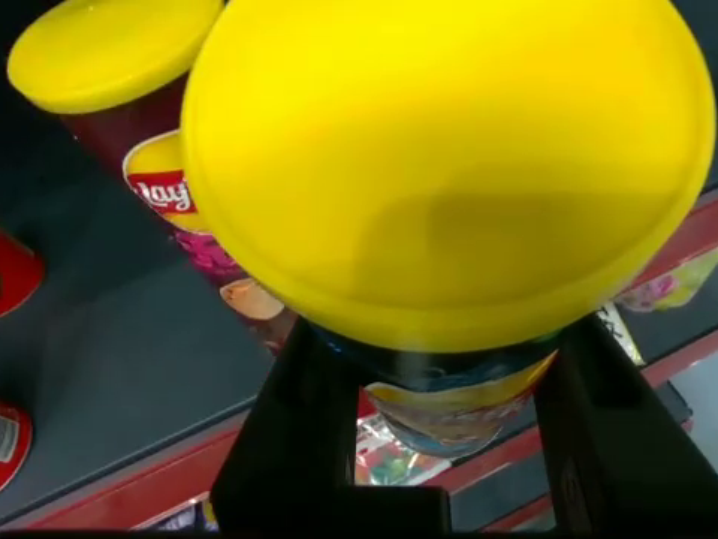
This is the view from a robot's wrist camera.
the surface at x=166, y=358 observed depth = 34.6 cm.
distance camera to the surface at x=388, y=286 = 5.5 cm.
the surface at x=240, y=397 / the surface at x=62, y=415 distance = 12.6 cm.
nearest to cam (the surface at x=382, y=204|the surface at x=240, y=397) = The surface at x=382, y=204.
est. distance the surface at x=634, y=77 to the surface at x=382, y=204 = 3.6 cm.
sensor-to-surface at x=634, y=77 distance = 5.9 cm.
